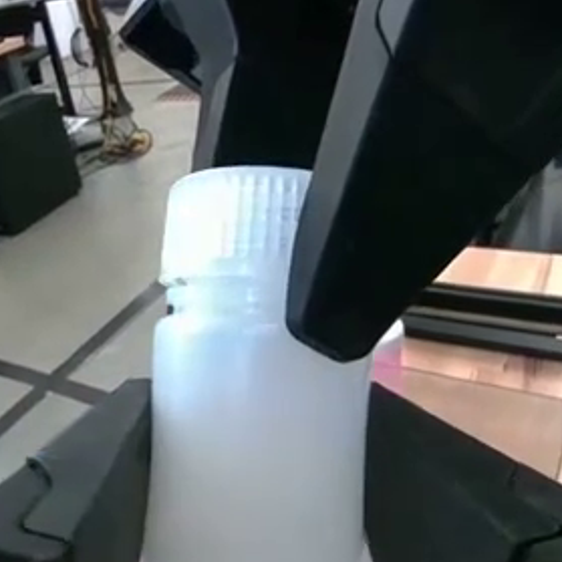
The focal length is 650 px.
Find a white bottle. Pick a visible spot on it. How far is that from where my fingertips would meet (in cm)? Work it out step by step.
Where the fingertips would meet: pixel (262, 414), depth ≈ 11.0 cm
White bottle: pixel (246, 335), depth ≈ 9.1 cm
Ahead = object depth - fingertip depth = 9.1 - 11.0 = -1.9 cm
Right of the fingertips ≈ -0.4 cm
Down from the fingertips ≈ -1.4 cm
Total distance = √(ahead² + right² + down²) = √((-1.9)² + (-0.4)² + (-1.4)²) = 2.4 cm
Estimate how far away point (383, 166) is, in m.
0.080
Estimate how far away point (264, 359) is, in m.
0.091
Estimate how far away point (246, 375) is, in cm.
9.1
